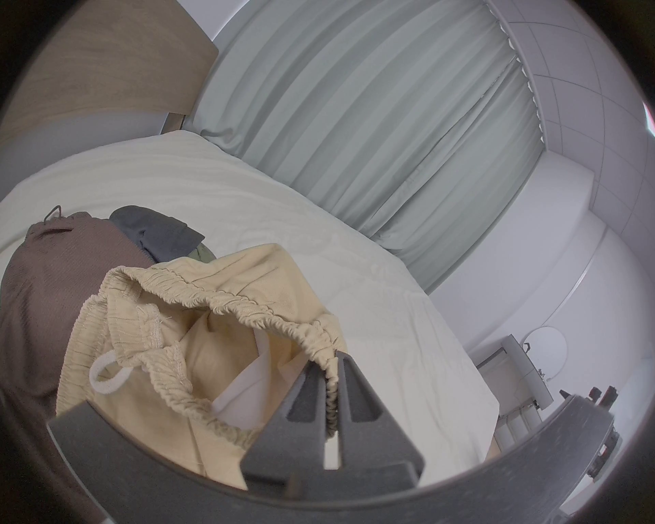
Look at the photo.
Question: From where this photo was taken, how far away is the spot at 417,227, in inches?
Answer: 55.2 in

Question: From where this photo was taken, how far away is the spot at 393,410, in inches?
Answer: 10.6 in

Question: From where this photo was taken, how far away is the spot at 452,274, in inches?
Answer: 73.3 in

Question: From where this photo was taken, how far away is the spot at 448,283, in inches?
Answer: 73.6 in

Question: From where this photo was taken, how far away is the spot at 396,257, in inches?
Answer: 62.1 in

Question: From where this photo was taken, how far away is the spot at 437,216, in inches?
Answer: 53.9 in

